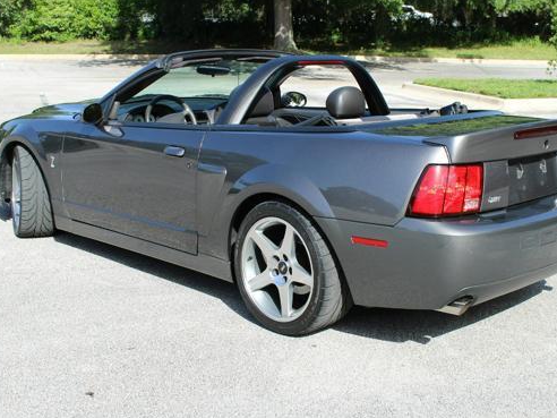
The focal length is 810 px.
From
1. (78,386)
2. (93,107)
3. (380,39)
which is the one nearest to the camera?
(78,386)

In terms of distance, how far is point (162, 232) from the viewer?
4.81 meters

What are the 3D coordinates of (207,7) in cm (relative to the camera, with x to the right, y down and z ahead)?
(-344, -979, 3915)

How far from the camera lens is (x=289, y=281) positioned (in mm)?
4175

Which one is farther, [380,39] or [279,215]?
[380,39]

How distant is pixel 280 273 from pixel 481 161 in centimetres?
118

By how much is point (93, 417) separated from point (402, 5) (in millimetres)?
36645

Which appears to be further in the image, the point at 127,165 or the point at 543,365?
the point at 127,165

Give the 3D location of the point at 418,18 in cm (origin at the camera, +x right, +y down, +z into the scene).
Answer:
(727, -989, 4174)

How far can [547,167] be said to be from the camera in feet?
14.1

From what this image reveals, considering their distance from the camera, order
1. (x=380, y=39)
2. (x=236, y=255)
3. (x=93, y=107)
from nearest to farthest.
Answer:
(x=236, y=255)
(x=93, y=107)
(x=380, y=39)

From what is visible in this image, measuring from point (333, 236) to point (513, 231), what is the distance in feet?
2.80

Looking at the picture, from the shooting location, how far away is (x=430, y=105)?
1705cm

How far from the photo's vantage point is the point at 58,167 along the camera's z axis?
219 inches

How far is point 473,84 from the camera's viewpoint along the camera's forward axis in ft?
62.7

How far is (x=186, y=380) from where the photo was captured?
3.73 metres

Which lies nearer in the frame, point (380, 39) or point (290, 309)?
point (290, 309)

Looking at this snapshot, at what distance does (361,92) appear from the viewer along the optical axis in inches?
205

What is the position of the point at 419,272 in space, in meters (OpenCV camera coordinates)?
(0.64, 0.29, 3.69)

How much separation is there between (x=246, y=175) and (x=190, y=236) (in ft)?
1.97

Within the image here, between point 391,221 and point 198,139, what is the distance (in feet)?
4.54

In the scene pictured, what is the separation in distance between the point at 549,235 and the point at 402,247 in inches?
33.4

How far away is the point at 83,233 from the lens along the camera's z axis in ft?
18.0
